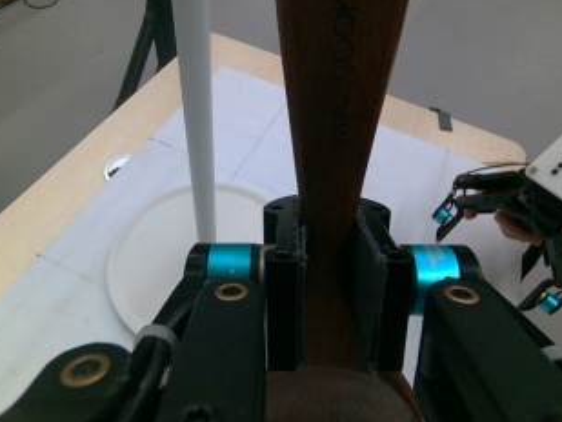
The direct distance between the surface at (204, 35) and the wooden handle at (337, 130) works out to 16.1 centimeters.
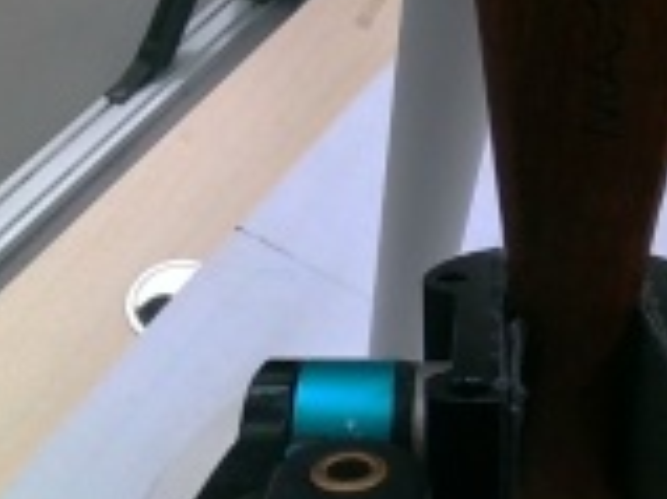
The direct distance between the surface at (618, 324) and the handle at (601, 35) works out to 4.0 centimeters.
